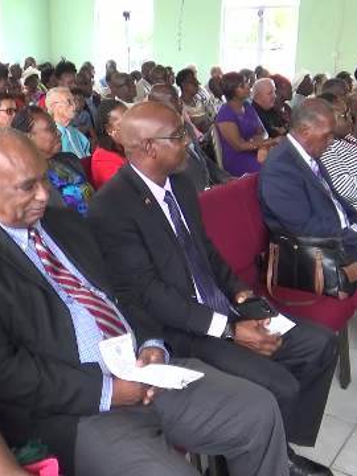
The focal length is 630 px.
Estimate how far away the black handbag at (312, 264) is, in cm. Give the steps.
Edges: (269, 255), (348, 263)
Physical size ≈ 32.9 cm
Size in the image = √((348 − 269)² + (263 − 255)²) = 79 px
Depth = focal length × physical size ÷ size in the image = 630 × 32.9 ÷ 79 = 262.4 cm
